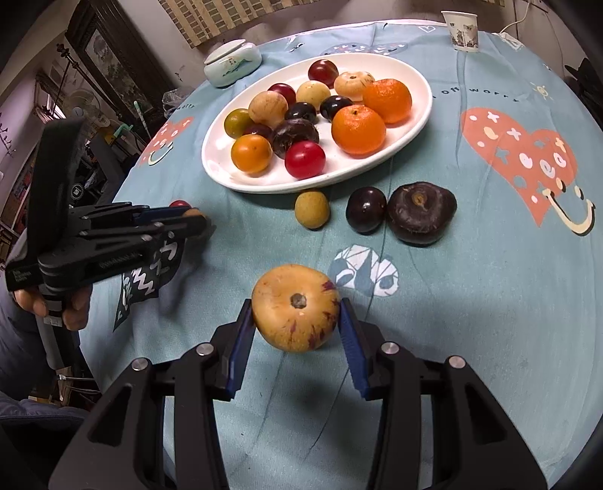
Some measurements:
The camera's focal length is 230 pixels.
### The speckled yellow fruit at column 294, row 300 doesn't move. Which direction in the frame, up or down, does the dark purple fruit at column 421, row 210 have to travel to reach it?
down

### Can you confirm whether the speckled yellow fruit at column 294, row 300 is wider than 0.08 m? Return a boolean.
false

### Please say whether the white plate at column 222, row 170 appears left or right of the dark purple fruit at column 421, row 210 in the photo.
left

